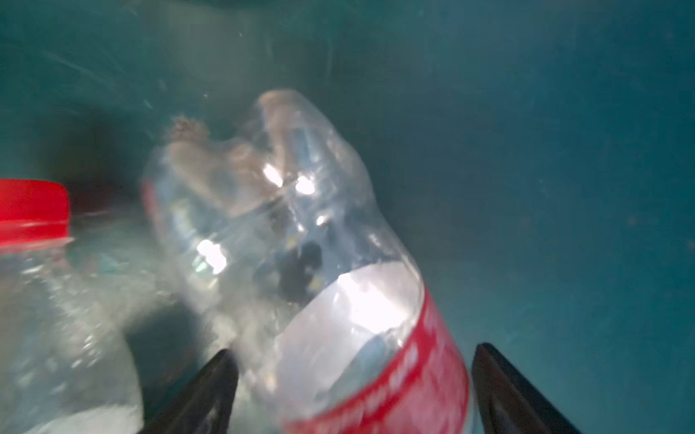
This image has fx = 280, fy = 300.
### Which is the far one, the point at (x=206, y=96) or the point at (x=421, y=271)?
The point at (x=421, y=271)

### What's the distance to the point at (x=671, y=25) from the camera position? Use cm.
Approximately 12.6 cm

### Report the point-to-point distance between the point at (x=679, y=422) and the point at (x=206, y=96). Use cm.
Approximately 29.0 cm

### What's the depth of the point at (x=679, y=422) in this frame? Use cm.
Approximately 16.4 cm

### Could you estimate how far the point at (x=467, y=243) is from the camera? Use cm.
Approximately 13.1 cm

